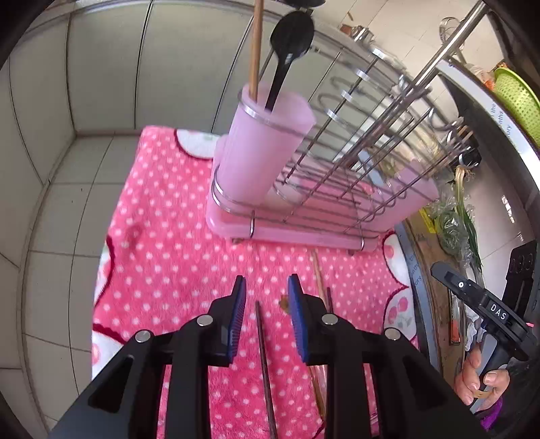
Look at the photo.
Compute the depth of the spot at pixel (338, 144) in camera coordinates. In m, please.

1.140

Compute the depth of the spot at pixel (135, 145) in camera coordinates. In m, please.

0.810

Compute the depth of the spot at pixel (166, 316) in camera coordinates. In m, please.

0.176

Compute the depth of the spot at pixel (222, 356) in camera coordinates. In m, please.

0.064

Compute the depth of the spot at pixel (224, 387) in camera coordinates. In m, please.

0.163

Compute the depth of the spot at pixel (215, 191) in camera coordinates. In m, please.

0.218

